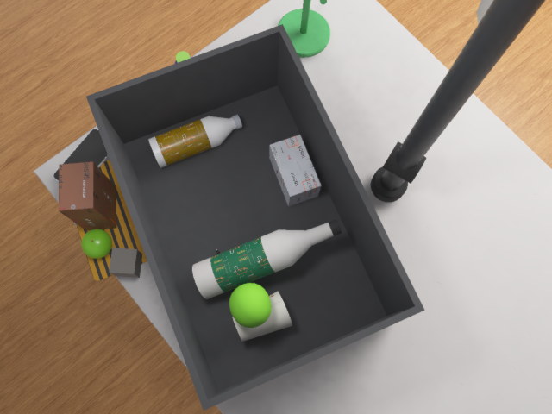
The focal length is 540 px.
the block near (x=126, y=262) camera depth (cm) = 109
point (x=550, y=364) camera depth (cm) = 110
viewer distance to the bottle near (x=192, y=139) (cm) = 115
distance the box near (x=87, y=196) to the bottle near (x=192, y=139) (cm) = 26
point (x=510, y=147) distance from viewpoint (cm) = 123
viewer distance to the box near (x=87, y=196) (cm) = 101
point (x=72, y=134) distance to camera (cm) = 195
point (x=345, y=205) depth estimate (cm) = 109
